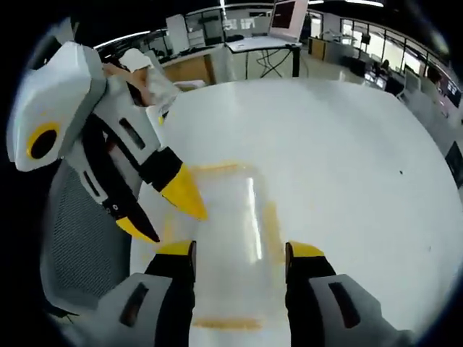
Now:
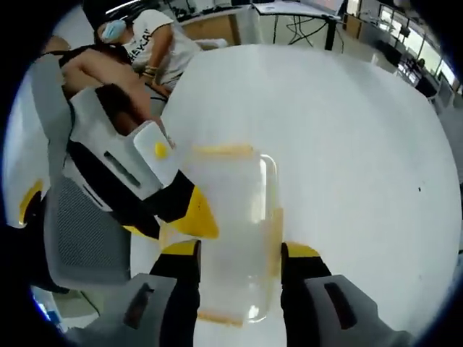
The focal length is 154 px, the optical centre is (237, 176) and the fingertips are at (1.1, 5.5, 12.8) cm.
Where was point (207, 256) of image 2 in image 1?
[204, 261]
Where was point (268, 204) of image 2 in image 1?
[260, 212]
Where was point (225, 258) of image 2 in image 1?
[222, 266]
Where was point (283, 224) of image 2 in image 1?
[279, 228]
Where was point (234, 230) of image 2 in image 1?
[229, 238]
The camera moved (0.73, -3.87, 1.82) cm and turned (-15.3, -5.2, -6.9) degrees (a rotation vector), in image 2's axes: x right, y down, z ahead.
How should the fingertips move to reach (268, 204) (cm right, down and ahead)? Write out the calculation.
In image 1: (260, 212)
Lens distortion: small
With the camera's turn undone = (260, 212) rotated by (15.3, 5.2, 6.9) degrees = (272, 174)
Parallax in y = 174 − 204 = -30 px
Pixels from centre = 174 − 176 = -2 px
Depth = (focal length × move down − pixels from centre × move ahead) / parallax = (154 × (-3.87) − (-2) × 1.82) / (-30) = (-595.98 − (-3.64)) / (-30) = -592.34 / (-30) = 19.7 cm
Right of the camera ≈ 4.1 cm
Down from the camera ≈ 3.7 cm
Offset = (right, down, depth) − fingertips = (4.1, 3.7, 19.7) − (1.1, 5.5, 12.8) = (3.0, -1.8, 6.9) cm
Between the fingers? no
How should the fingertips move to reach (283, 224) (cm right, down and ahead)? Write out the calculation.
In image 1: (279, 228)
Lens distortion: small
With the camera's turn undone = (279, 228) rotated by (15.3, 5.2, 6.9) degrees = (288, 191)
Parallax in y = 191 − 224 = -33 px
Pixels from centre = 191 − 176 = 15 px
Depth = (focal length × move down − pixels from centre × move ahead) / parallax = (154 × (-3.87) − 15 × 1.82) / (-33) = (-595.98 − 27.3) / (-33) = -623.28 / (-33) = 18.9 cm
Right of the camera ≈ 6.2 cm
Down from the camera ≈ 6.4 cm
Offset = (right, down, depth) − fingertips = (6.2, 6.4, 18.9) − (1.1, 5.5, 12.8) = (5.1, 0.9, 6.1) cm
Between the fingers? no
